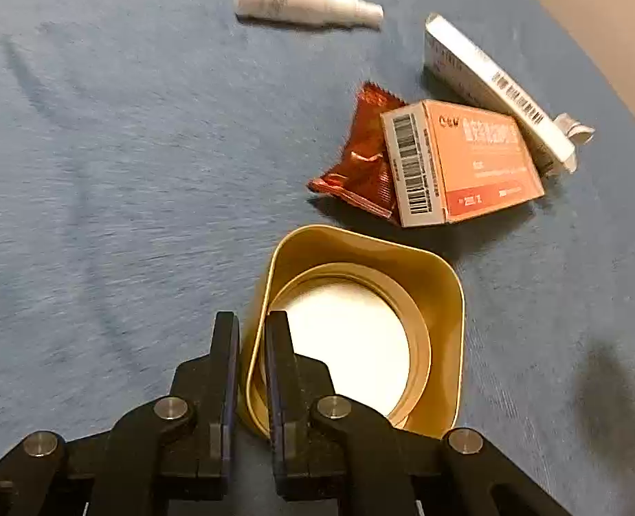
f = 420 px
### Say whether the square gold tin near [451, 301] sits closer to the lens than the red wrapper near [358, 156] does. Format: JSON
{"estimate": true}

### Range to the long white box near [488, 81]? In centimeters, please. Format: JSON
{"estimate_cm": 20.7}

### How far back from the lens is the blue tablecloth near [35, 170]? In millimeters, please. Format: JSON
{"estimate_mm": 156}

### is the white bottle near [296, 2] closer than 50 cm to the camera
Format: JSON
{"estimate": true}

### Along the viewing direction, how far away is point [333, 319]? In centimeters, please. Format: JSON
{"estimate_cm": 13.7}

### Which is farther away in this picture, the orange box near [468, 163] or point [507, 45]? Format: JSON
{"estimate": "point [507, 45]"}

